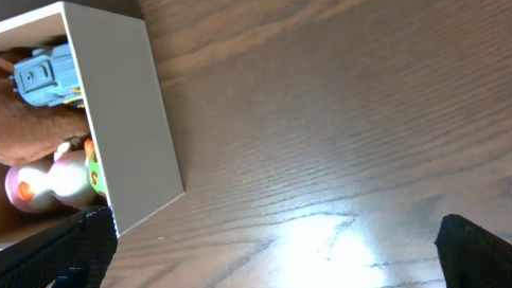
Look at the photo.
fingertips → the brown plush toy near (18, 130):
32.7 centimetres
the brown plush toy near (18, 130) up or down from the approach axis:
down
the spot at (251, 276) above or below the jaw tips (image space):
below
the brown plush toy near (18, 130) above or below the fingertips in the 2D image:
above
